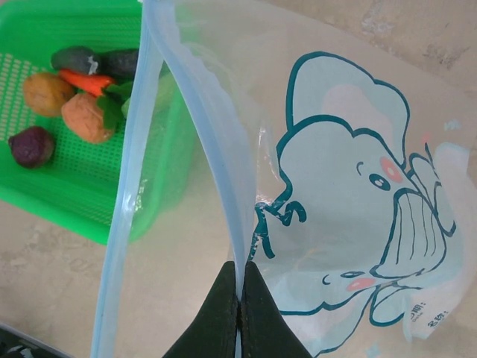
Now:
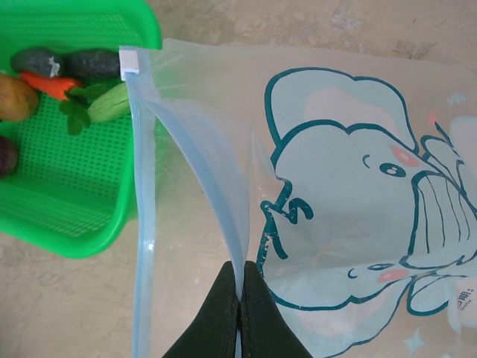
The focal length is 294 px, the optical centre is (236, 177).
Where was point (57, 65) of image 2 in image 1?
[96, 63]
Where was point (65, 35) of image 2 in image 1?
[103, 35]
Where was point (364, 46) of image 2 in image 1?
[394, 50]
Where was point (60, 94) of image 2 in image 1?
[97, 90]
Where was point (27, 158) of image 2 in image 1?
[62, 151]
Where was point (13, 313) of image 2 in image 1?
[46, 295]
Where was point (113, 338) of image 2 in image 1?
[138, 324]
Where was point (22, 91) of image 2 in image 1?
[62, 87]
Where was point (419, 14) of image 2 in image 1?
[452, 18]
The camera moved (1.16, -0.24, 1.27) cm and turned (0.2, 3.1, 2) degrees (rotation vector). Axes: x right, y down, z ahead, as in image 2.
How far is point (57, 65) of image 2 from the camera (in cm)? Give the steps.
Match in image 1: (96, 63)
Lens distortion: small
With the camera's turn undone = (96, 63) rotated by (-0.2, -3.1, -2) degrees = (72, 66)
Disparity in x = 72 - 57 = 15 px
Pixels from centre = 72 - 236 = -164 px
Depth = (focal length * move right - pixels from centre * move ahead) / disparity = (294 * 1.16 - (-164) * 1.27) / 15 = (341.04 - (-208.28)) / 15 = 549.32 / 15 = 36.6 cm
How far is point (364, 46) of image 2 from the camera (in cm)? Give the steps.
Match in image 1: (394, 50)
Lens distortion: small
With the camera's turn undone = (394, 50) rotated by (-0.2, -3.1, -2) degrees = (370, 50)
Disparity in x = 370 - 364 = 6 px, too small to triangulate
Depth by eye ≈ 29.4 cm
